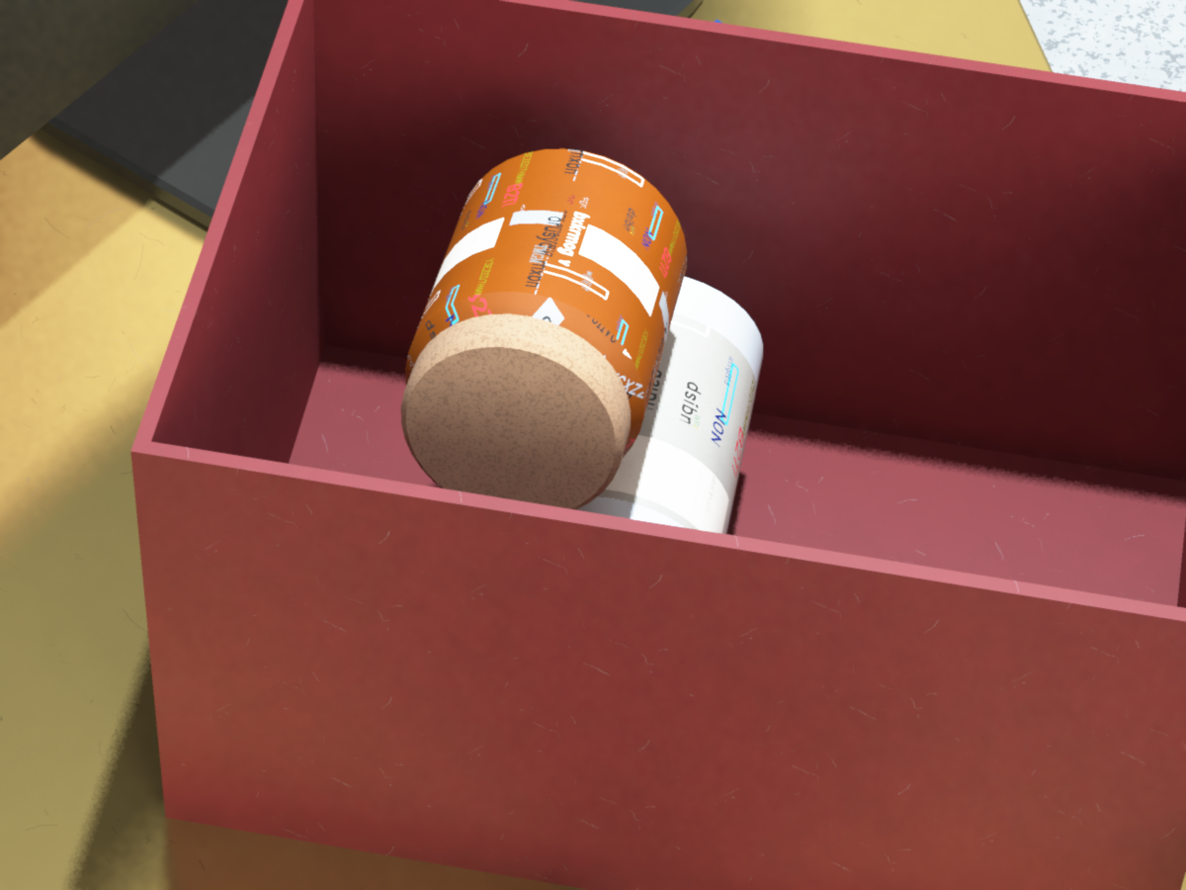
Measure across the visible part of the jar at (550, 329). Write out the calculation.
Physical size: about 6.9 cm
Edge pixels: (430, 295), (660, 361)
Apparent size = sqrt((660 - 430)^2 + (361 - 295)^2) = 239 px
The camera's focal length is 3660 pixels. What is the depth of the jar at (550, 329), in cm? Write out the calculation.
Distance = focal length * physical size / apparent size = 3660 * 6.9 / 239 = 105.7 cm
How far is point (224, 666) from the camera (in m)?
1.046
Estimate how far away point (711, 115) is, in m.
1.121
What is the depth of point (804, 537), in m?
1.185
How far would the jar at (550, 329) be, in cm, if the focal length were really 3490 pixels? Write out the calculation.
Distance = focal length * physical size / apparent size = 3490 * 6.9 / 239 = 100.8 cm
